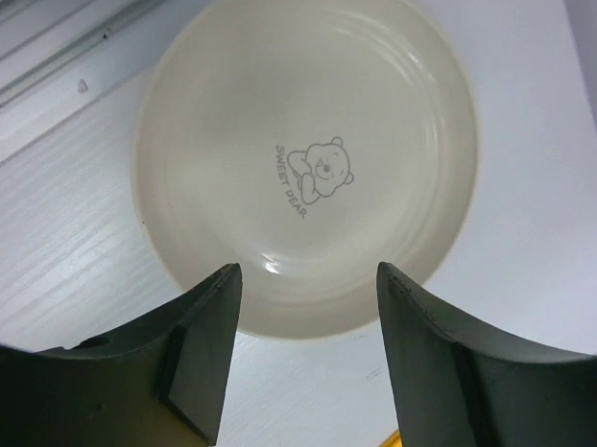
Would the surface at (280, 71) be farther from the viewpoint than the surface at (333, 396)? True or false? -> False
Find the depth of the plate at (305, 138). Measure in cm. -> Around 22.7 centimetres
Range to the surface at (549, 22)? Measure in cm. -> Around 26.0 centimetres
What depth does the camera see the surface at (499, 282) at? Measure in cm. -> Around 30.3 centimetres
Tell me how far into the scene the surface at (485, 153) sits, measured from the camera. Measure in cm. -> Around 26.9 centimetres
